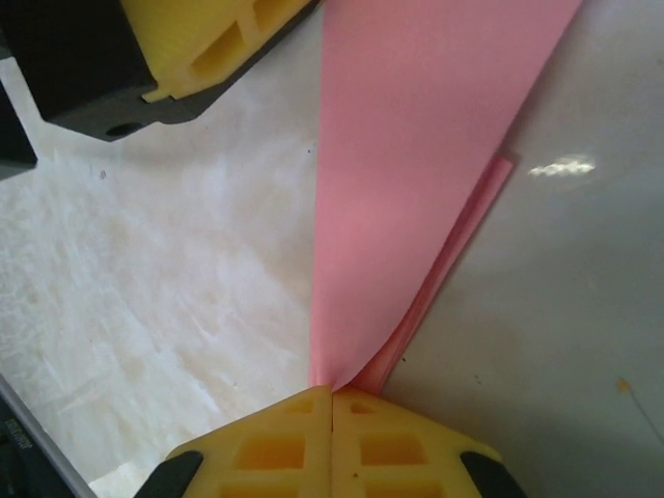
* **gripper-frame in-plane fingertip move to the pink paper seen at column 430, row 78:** right 2 centimetres and up 7 centimetres
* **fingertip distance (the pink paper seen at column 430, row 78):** 7 centimetres
